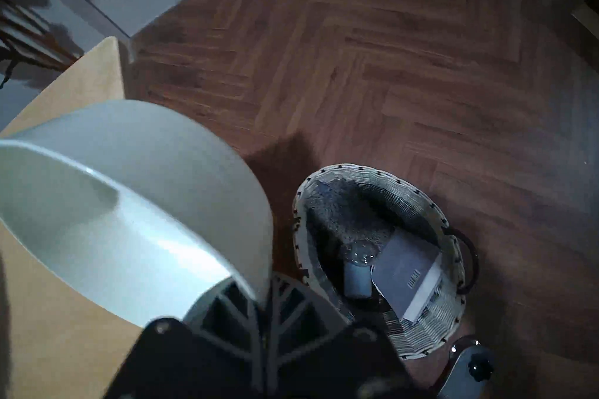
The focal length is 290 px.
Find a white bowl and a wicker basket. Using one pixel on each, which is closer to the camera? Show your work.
White bowl: at (174, 216), depth ≈ 7.7 cm
Wicker basket: at (399, 202), depth ≈ 65.8 cm
Comparison: 7.7 < 65.8
Closer: white bowl
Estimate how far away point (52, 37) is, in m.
1.06
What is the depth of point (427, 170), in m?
0.84
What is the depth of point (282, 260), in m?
0.83
